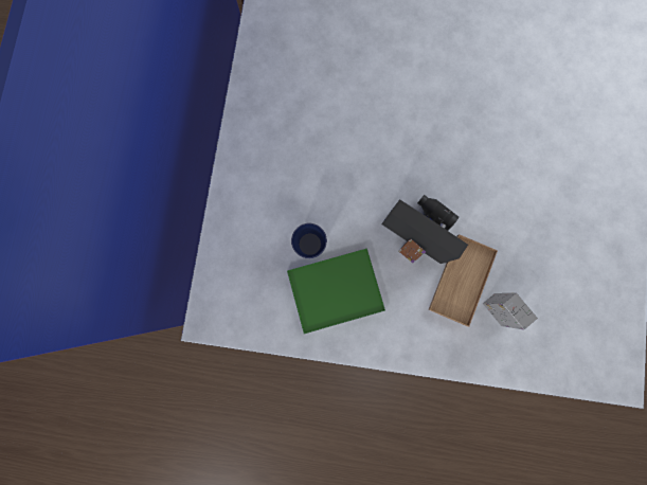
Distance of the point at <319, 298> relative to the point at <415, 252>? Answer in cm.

27.1

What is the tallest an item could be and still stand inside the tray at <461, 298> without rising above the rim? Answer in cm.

1.6

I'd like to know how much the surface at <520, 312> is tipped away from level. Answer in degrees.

1

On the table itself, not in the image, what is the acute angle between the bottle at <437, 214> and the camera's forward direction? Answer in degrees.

51

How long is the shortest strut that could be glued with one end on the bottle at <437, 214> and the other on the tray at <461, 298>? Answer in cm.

2.9

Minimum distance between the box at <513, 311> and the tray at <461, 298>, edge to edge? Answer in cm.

1.5

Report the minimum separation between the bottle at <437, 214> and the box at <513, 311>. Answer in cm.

20.0

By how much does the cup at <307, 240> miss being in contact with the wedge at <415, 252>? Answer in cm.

19.8

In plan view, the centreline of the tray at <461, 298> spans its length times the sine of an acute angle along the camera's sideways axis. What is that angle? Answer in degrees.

24

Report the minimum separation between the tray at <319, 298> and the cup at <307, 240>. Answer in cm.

1.8

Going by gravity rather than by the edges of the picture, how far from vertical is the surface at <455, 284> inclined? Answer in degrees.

90

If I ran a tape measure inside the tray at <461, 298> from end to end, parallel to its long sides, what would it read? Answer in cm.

20.6

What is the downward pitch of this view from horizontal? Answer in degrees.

83

